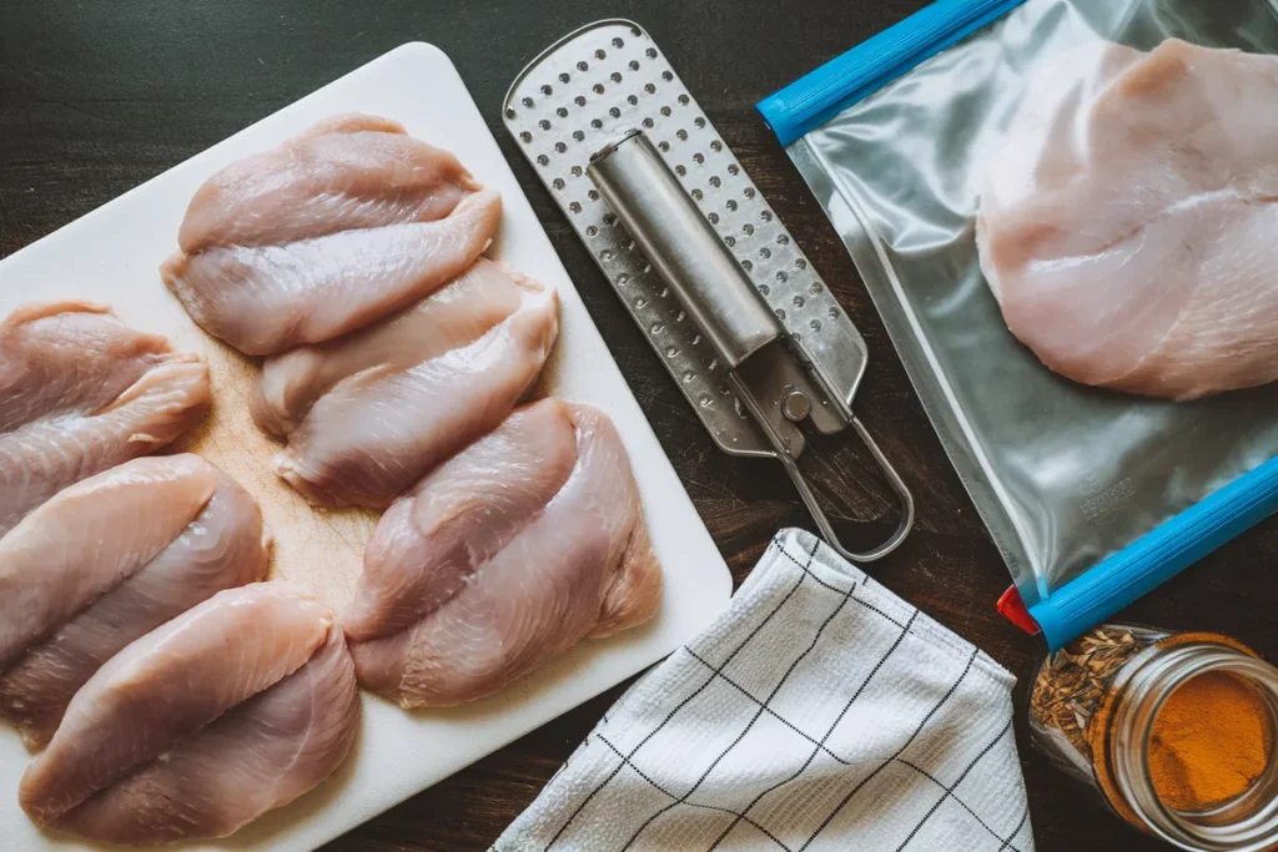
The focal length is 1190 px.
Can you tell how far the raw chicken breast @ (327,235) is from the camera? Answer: Looks like 484 millimeters.
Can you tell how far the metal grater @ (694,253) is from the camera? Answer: Looks like 484 millimeters.
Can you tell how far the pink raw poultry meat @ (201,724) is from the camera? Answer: Looks like 475 millimeters.
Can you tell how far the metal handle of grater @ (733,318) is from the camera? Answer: Looks like 481 millimeters.
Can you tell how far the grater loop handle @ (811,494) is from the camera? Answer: Looks like 516 millimeters.
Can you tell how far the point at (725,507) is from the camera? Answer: Looks like 523 millimeters.
